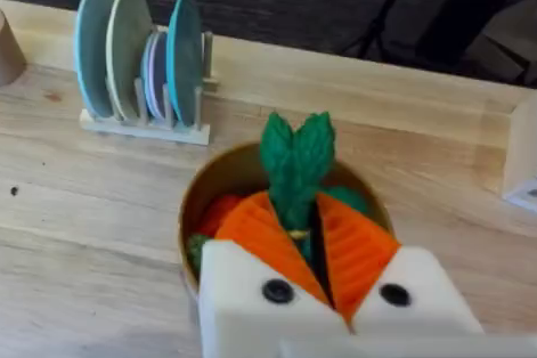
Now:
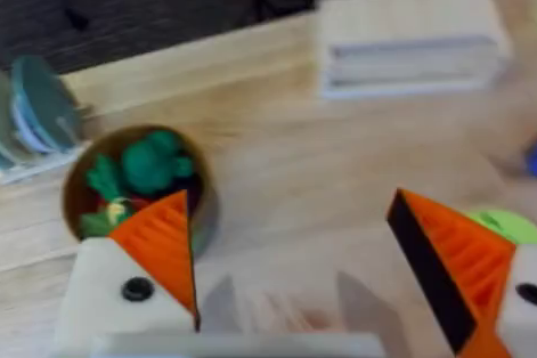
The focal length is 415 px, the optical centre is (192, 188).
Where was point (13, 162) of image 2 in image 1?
[113, 111]
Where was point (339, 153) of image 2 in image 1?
[509, 280]
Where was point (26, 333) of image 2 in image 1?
[49, 330]
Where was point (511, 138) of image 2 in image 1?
out of view
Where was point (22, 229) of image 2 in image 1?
[88, 195]
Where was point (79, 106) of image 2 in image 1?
[208, 78]
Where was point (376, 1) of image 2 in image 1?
out of view
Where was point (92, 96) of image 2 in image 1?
[224, 72]
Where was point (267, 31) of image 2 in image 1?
[458, 89]
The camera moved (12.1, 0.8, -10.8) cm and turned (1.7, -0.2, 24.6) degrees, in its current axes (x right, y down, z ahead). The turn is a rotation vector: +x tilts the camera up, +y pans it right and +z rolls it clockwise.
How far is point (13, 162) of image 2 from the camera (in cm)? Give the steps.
Match in image 1: (113, 111)
Lens distortion: small
Corrected for the turn = (113, 111) rotated by (-1.7, 0.2, -24.6) degrees = (93, 163)
Shift in x = 93 - 13 = 80 px
Pixels from centre = 93 - 192 = -99 px
Depth = (focal length * move right - pixels from centre * move ahead) / shift = (415 * 12.1 - (-99) * (-10.8)) / 80 = (5021.5 - 1069.2) / 80 = 3952.3 / 80 = 49.4 cm
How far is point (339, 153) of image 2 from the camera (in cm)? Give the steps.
Match in image 1: (509, 280)
Lens distortion: small
Corrected for the turn = (509, 280) rotated by (-1.7, 0.2, -24.6) degrees = (524, 151)
Shift in x = 524 - 339 = 185 px
Pixels from centre = 524 - 192 = 332 px
Depth = (focal length * move right - pixels from centre * move ahead) / shift = (415 * 12.1 - 332 * (-10.8)) / 185 = (5021.5 - (-3585.6)) / 185 = 8607.1 / 185 = 46.5 cm
